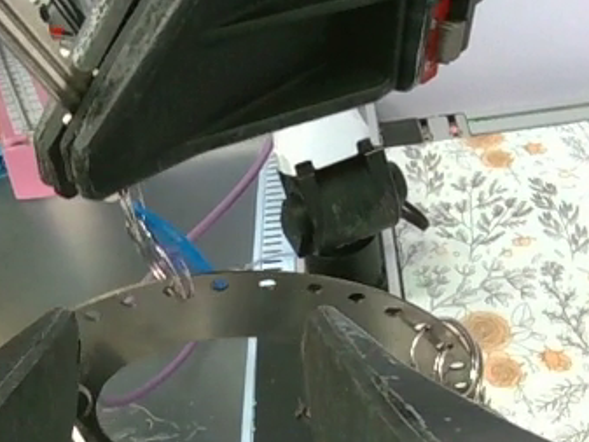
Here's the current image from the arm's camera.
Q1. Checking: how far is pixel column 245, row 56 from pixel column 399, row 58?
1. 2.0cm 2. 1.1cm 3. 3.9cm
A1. 3

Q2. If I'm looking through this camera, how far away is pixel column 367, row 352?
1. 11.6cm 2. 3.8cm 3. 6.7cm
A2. 1

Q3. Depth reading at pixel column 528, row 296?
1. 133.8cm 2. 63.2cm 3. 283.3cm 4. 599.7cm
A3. 2

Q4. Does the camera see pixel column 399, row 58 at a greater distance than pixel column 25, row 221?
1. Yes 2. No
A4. 2

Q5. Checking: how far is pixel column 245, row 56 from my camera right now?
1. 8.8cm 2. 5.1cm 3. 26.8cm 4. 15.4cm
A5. 4

